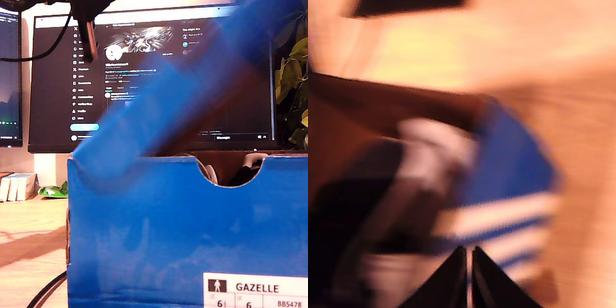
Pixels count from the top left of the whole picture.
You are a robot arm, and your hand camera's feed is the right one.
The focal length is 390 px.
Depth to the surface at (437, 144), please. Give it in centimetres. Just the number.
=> 31.4
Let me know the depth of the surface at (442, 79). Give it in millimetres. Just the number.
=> 402
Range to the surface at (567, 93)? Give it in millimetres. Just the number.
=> 325
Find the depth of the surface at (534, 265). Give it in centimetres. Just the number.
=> 27.7
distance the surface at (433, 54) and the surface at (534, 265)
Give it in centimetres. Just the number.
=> 25.0
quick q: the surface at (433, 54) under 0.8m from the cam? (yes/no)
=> yes
